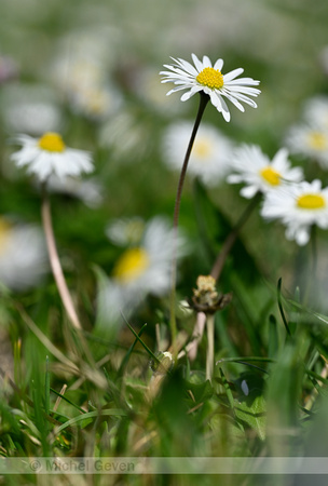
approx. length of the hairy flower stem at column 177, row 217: 0.057 m
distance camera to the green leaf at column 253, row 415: 0.180 m
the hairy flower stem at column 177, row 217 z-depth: 0.193 m
